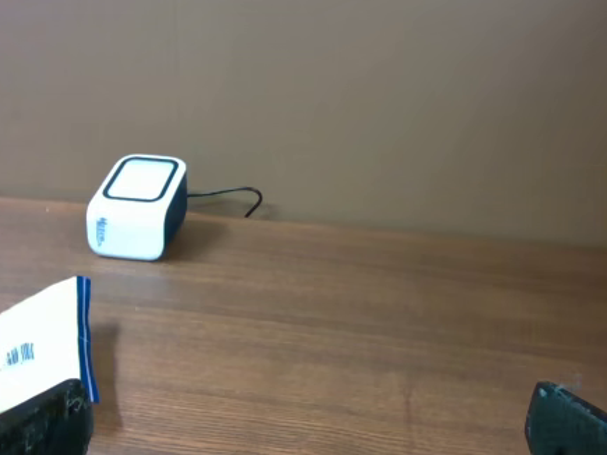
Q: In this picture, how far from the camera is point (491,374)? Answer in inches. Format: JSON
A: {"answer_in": 14.6}
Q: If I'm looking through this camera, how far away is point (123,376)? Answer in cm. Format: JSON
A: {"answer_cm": 34.9}
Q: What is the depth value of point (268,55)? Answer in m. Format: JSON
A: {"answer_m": 0.561}
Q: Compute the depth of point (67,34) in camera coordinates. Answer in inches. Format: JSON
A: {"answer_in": 22.6}
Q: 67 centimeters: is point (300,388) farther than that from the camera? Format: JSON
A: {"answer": false}
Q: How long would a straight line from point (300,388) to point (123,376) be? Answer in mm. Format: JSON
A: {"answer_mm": 137}
